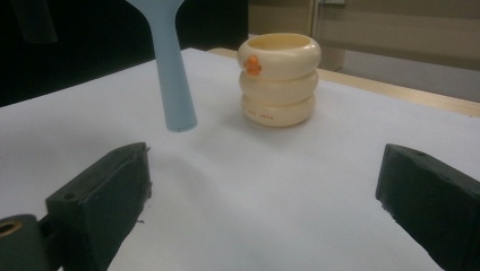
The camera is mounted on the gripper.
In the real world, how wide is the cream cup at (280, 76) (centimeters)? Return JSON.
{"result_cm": 9.7}
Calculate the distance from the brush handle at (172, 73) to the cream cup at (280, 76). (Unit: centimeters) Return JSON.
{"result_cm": 12.3}
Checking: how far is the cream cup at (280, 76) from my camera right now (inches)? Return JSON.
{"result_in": 11.0}
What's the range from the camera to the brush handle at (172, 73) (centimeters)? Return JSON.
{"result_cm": 21.6}
